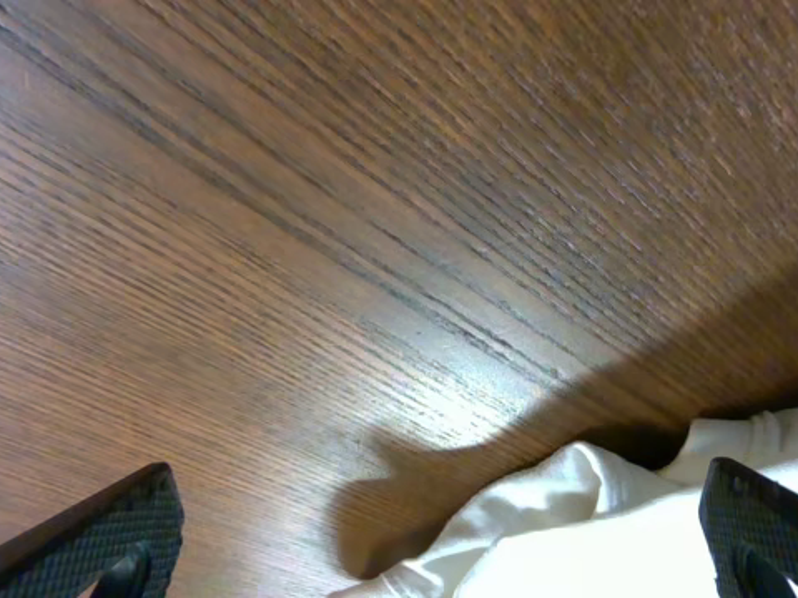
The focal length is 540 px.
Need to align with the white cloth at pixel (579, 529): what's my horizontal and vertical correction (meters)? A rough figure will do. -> right 0.04, down 0.04
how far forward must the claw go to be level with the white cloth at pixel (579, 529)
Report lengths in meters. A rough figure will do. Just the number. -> 0.03
